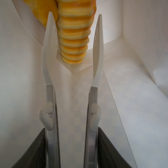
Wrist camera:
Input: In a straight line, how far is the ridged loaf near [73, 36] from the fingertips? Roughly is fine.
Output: 14 centimetres in a straight line.
